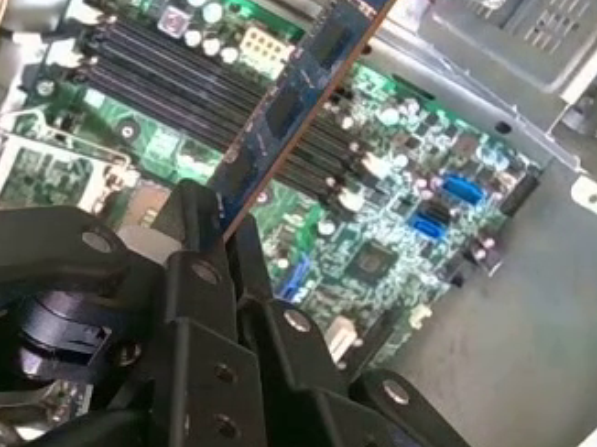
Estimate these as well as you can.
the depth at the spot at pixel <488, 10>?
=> The spot at pixel <488, 10> is at a depth of 0.295 meters.
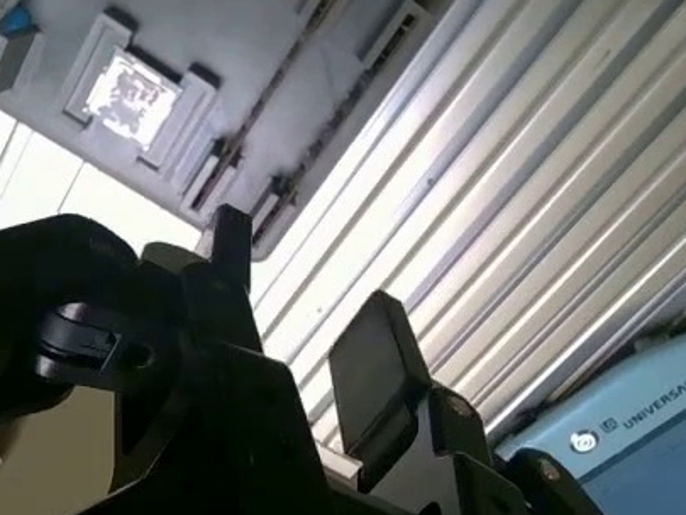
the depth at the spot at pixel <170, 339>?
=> The spot at pixel <170, 339> is at a depth of 0.098 meters.
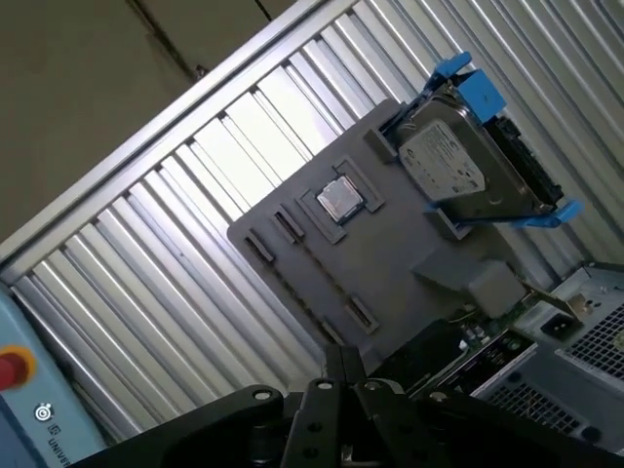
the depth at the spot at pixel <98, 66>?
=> The spot at pixel <98, 66> is at a depth of 1.089 meters.
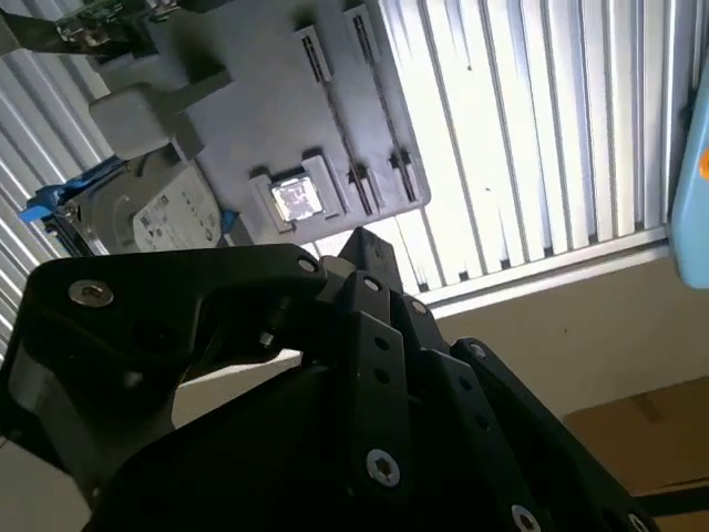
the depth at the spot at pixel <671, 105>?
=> The spot at pixel <671, 105> is at a depth of 0.333 meters.
